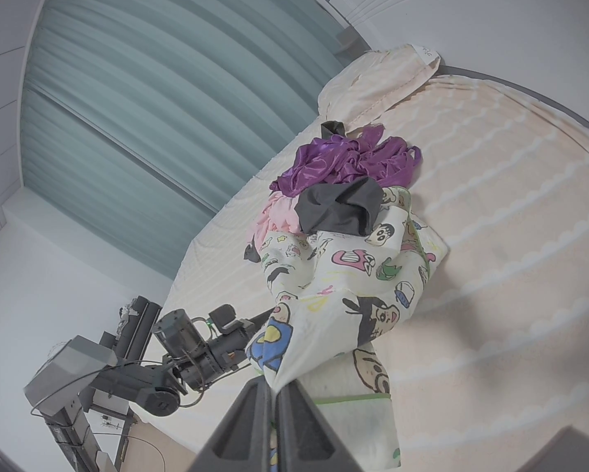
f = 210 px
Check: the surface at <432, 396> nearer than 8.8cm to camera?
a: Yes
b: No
b: No

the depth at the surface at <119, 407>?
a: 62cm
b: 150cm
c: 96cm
b: 150cm

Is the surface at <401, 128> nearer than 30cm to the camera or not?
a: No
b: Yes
a: No

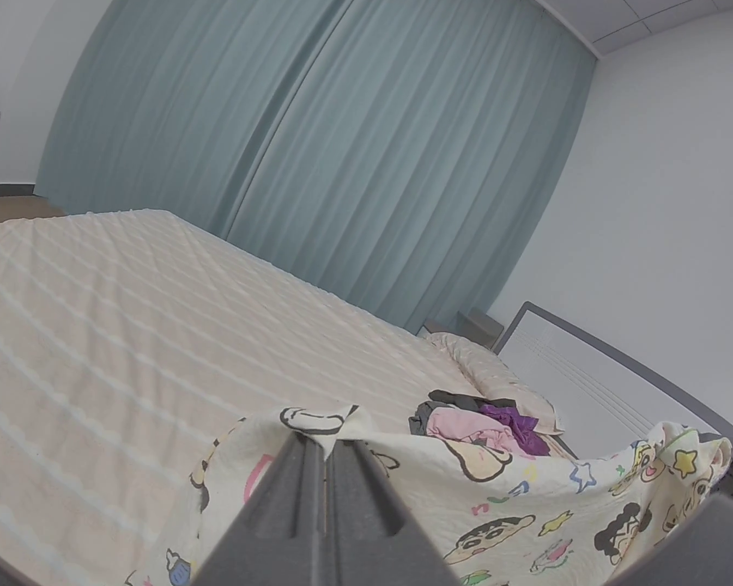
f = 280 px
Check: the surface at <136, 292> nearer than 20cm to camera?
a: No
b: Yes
a: No

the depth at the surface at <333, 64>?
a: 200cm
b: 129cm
b: 129cm

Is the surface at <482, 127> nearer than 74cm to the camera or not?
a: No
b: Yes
a: No

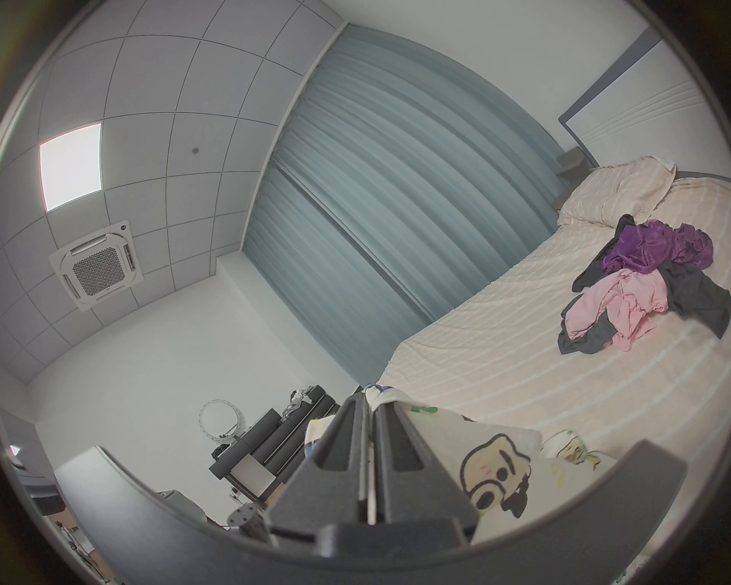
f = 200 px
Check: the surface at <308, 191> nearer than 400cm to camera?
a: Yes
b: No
a: Yes

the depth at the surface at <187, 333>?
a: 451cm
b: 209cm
b: 209cm

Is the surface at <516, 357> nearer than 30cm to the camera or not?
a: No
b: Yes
a: No

